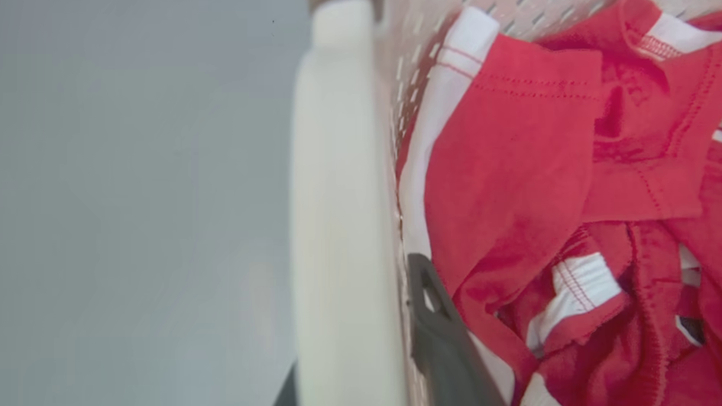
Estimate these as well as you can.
What depth does the camera see the point at (500, 91) at? (in cm) Tell me briefly. 11.5 centimetres or so.
How much distance separates the camera from the point at (241, 17)? (in cm) Tell me briefly. About 20.6 centimetres from the camera.
Depth-wise, how much farther is the point at (247, 377) than the point at (494, 64)? (in cm) Tell me briefly. Estimated 5.8 centimetres.
Measure how far the point at (207, 64) and the point at (241, 17) are from each other. (in cm) Answer in a sentence. I get 3.1 centimetres.
Ranking the point at (549, 357) and the point at (21, 185) by distance from the camera, which comes out farther? Answer in a sentence. The point at (21, 185) is farther.
Estimate depth: the point at (207, 64). (in cm) Tell me briefly. Estimated at 20.0 centimetres.
